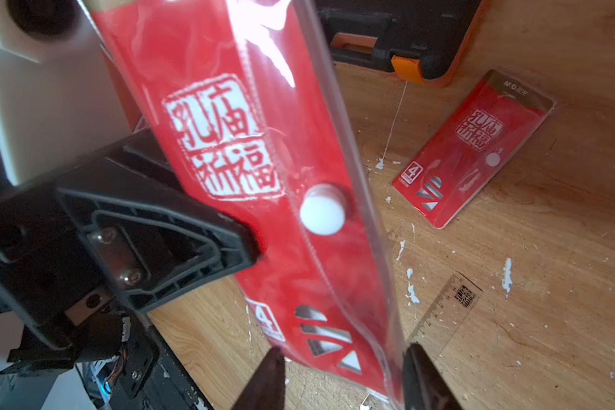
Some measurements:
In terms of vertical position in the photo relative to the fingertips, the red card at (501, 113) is further up.
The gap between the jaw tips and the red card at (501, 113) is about 303 mm.
